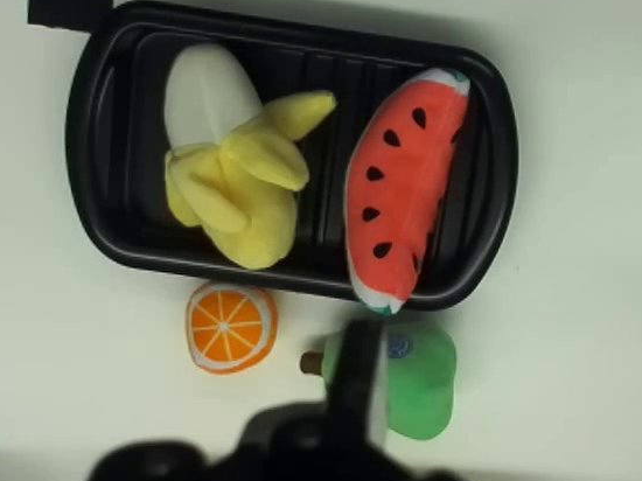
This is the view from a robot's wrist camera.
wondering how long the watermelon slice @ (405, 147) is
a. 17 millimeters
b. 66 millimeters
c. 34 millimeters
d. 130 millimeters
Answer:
d
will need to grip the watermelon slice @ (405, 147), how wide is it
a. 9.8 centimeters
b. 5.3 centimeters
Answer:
b
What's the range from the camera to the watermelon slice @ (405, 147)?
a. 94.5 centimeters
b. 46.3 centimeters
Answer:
b
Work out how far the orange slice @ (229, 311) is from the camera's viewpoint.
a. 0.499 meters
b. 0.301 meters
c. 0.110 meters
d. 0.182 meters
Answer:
a
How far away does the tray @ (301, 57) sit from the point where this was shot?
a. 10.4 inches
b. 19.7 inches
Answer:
b
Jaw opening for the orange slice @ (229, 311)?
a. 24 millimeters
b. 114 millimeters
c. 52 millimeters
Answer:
c
